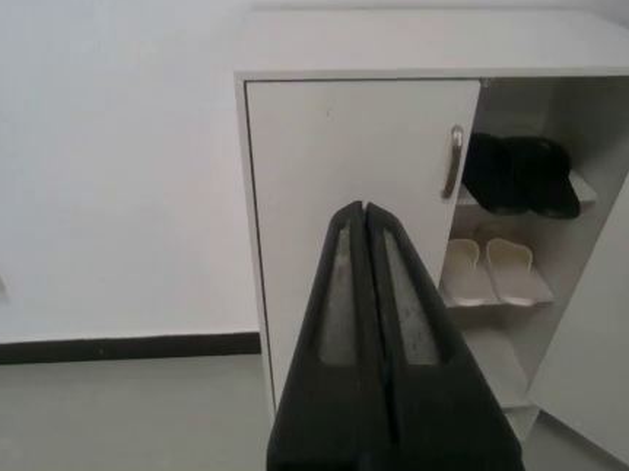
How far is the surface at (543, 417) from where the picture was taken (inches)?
39.2 inches
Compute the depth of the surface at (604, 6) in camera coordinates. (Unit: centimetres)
70.0 centimetres
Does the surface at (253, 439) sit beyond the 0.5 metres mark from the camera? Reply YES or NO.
YES
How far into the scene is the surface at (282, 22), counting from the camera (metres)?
0.594 metres
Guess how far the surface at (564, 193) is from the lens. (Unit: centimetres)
64.3 centimetres
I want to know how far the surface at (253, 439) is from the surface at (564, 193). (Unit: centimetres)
71.7 centimetres
